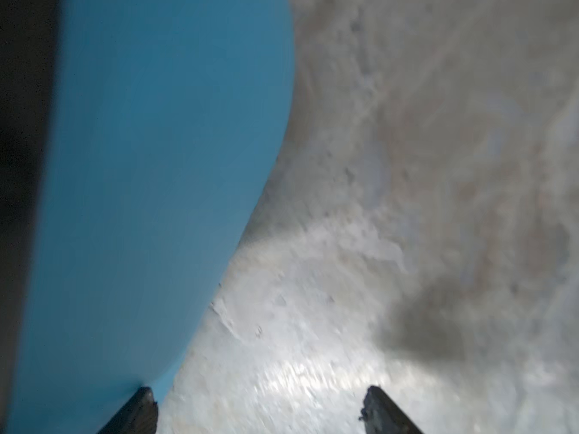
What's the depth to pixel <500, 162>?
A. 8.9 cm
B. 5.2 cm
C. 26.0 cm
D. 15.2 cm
A. 8.9 cm
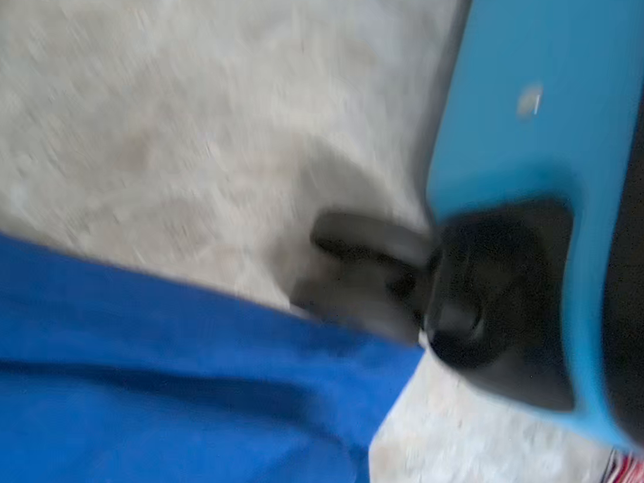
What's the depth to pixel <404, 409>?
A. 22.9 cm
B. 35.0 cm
A. 22.9 cm
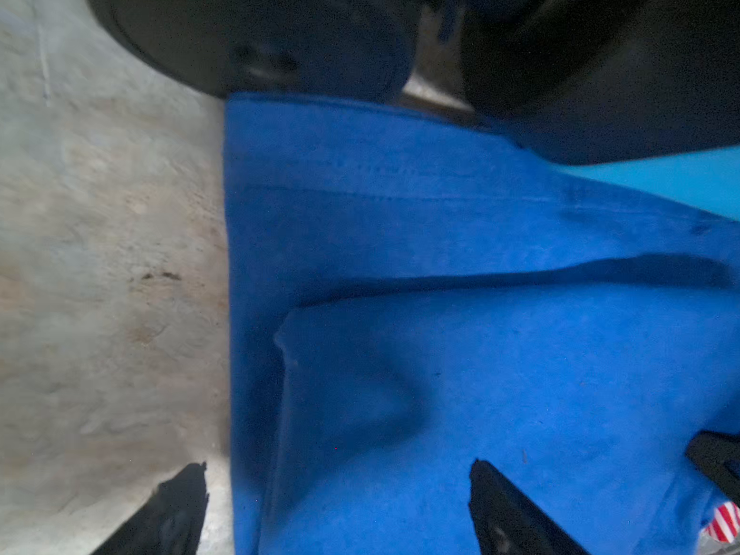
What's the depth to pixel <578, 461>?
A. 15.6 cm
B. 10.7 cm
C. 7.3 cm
A. 15.6 cm
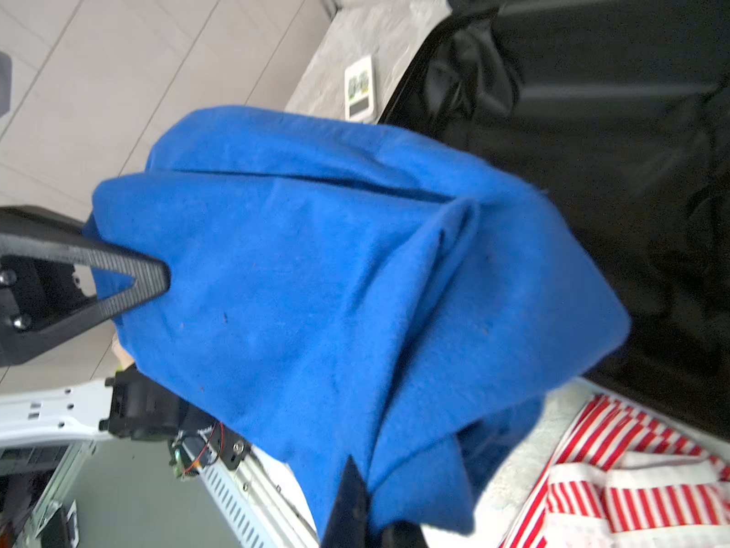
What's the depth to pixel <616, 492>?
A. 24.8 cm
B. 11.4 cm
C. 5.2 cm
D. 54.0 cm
A. 24.8 cm
